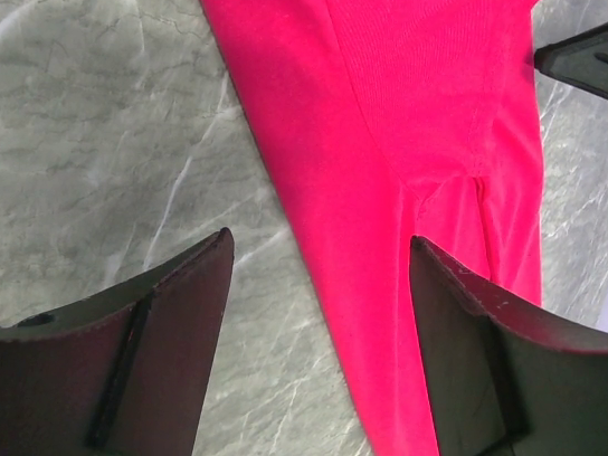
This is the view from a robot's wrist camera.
Distance from the claw tips to the fabric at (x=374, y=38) is estimated at 12.2 cm.
